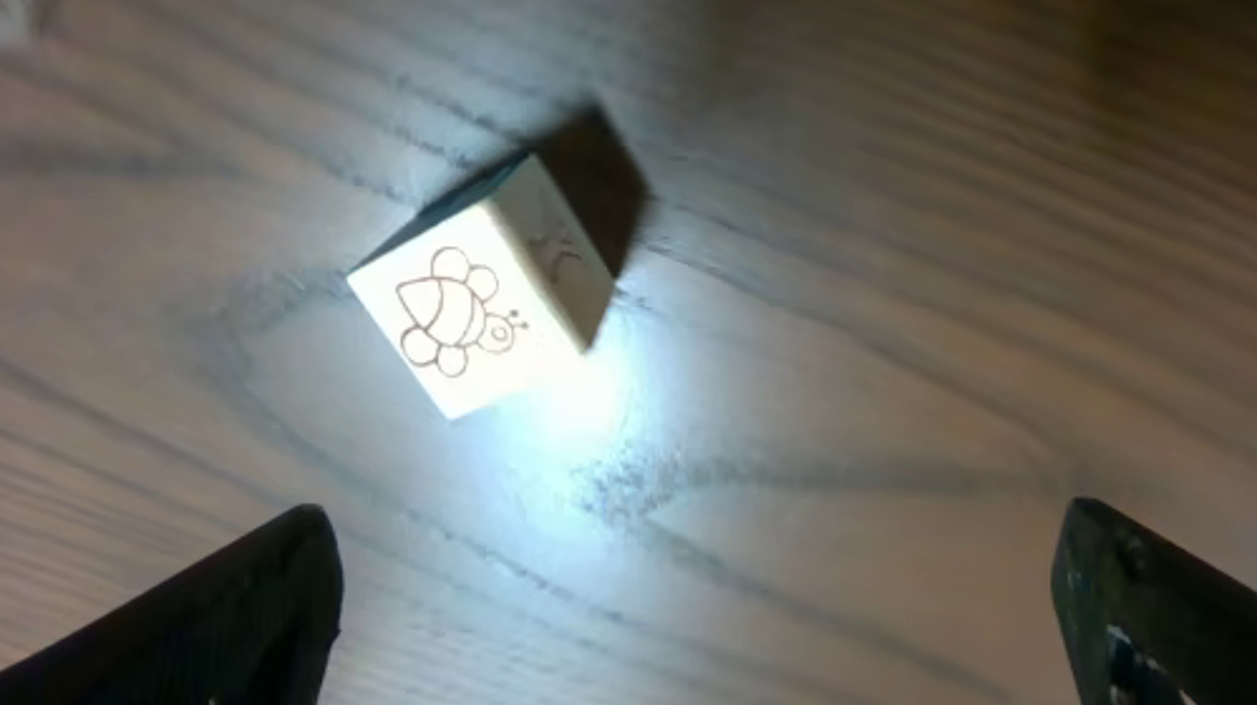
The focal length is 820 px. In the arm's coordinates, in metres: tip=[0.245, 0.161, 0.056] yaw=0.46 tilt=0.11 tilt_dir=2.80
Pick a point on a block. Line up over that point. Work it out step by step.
Block: pixel (482, 288)
Spot straight below the gripper: (708, 329)
Error right in the image ≈ -0.035 m
Error up in the image ≈ 0.020 m
Image right, in the arm's axes = (cos(yaw), sin(yaw)) = (cos(0.46), sin(0.46)) = (0.896, 0.444)
Image up, in the arm's axes = (-sin(yaw), cos(yaw)) = (-0.444, 0.896)
Move = error right × image right + error up × image up = -0.035 × (0.896, 0.444) + 0.020 × (-0.444, 0.896) = (-0.040, 0.002) m
New position = tip + move = (0.245, 0.161) + (-0.040, 0.002) = (0.205, 0.163) m
Length of the move = √((-0.040)² + 0.002²) = 0.040 m
Lined up before the move (within 0.02 m)? 0.040 ≥ 0.02, so no
